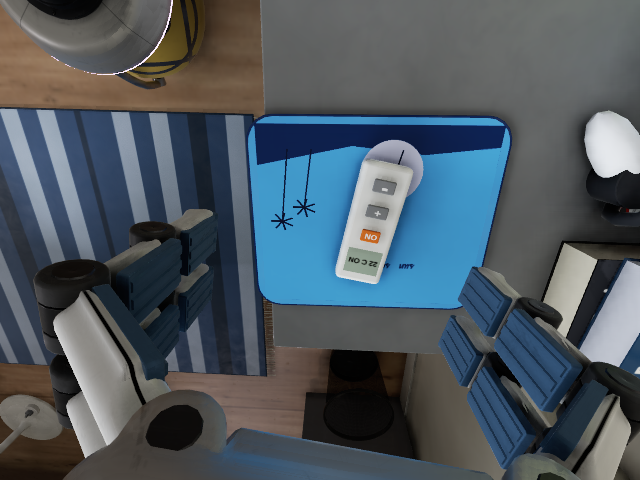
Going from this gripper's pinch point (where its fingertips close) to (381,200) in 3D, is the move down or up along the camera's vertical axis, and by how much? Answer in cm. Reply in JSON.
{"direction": "up", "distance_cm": 5.7}

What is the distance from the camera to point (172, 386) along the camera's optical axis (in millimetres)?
1467

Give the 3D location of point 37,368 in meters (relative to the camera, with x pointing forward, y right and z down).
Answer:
(1.456, -1.382, 0.629)

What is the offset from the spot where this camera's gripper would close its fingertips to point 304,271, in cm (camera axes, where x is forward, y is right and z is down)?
(17.3, -2.5, 1.3)

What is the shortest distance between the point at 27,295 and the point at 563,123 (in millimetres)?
1837

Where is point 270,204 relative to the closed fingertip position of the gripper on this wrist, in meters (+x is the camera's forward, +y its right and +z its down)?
(0.147, -0.057, -0.056)

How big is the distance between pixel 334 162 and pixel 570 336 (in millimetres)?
283

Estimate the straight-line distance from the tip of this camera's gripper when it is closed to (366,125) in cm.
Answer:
17.3

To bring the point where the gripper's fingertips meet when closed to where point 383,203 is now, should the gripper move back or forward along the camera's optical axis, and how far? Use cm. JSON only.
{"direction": "forward", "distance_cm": 12.4}

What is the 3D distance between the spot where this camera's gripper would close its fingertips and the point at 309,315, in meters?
0.210

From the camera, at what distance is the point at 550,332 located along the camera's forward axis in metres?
0.097

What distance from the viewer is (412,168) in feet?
0.907

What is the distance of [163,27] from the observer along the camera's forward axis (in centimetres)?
61.7

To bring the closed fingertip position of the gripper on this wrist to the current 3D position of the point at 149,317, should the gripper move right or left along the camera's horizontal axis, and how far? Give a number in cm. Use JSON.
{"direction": "left", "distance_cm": 6.8}

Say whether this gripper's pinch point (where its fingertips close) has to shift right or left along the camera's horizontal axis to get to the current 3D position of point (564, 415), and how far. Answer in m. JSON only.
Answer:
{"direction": "right", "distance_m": 0.048}

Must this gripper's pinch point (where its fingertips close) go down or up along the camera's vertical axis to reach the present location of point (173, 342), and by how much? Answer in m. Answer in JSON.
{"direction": "down", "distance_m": 0.019}

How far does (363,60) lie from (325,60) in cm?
3.2

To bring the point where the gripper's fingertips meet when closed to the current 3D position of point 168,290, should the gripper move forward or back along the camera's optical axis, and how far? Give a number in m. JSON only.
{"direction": "back", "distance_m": 0.045}

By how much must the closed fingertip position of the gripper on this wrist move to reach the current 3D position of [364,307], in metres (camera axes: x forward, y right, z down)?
(0.191, 0.043, 0.056)

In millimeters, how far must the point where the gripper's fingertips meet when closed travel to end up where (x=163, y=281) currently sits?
78
